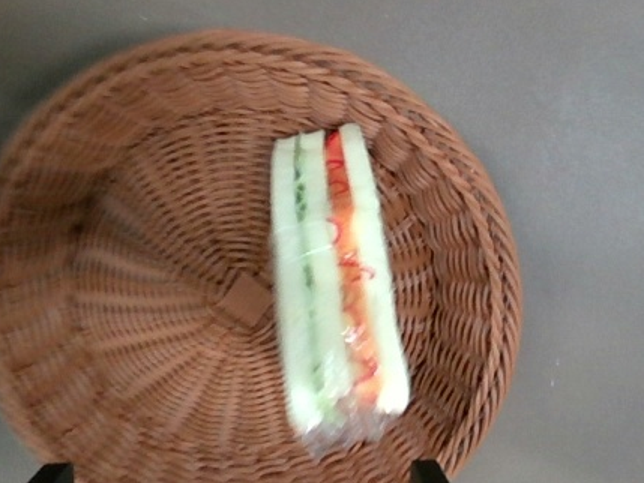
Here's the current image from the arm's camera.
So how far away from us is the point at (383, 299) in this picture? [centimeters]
Approx. 24.8 centimeters

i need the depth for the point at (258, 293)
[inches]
Approx. 13.0 inches

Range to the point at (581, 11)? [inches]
Approx. 12.1 inches

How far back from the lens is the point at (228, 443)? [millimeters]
Approx. 347 millimeters

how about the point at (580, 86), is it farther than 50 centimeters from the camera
Nope

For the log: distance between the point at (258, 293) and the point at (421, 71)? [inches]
Approx. 6.0 inches

